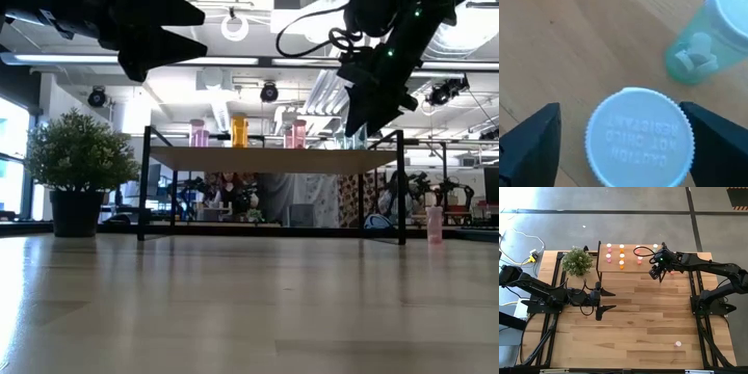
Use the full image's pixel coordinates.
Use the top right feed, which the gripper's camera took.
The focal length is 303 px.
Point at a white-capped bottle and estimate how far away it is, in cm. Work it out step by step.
Position in the image: (639, 145)
Edges: (584, 143), (694, 143)
Span in pixels = 694 - 584 = 110 px
Actual span ≈ 2.7 cm
Depth = focal length · actual span / span in pixels = 303 · 2.7 / 110 = 7.4 cm
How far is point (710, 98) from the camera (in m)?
0.140
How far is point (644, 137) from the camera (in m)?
0.073
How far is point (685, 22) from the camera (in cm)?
15.0
